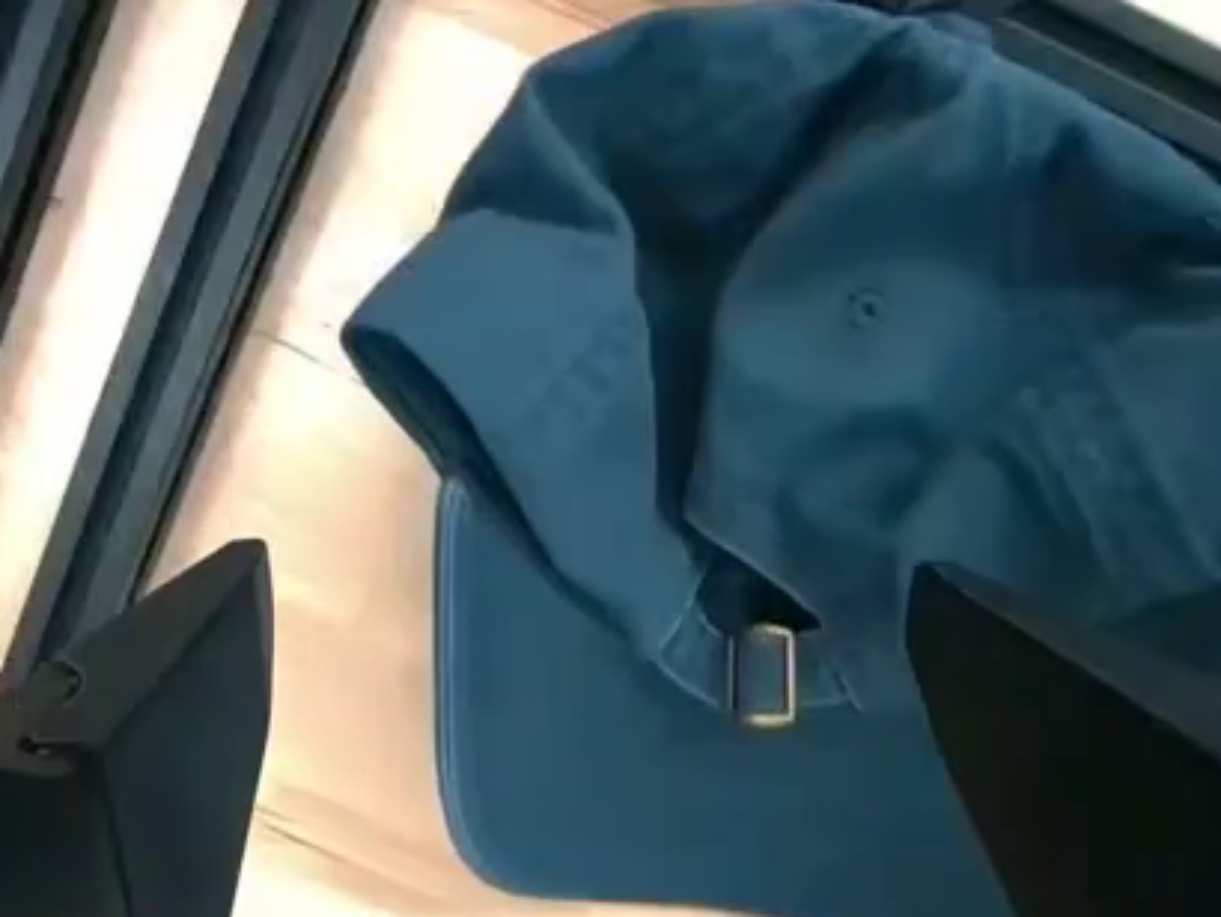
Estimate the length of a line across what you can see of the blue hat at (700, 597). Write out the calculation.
Actual size ≈ 20.7 cm
Edge pixels: (465, 852), (1134, 128)
Size in pixels = √((1134 - 465)² + (852 - 128)²) = 986 px
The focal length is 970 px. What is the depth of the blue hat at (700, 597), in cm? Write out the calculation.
Distance from the camera = focal length · actual size / size in pixels = 970 · 20.7 / 986 = 20.4 cm
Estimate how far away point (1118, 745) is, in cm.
7.4
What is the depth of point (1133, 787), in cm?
7.2
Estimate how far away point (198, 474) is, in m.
0.237
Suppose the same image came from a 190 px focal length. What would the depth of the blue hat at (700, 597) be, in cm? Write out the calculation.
Distance from the camera = focal length · actual size / size in pixels = 190 · 20.7 / 986 = 4.0 cm
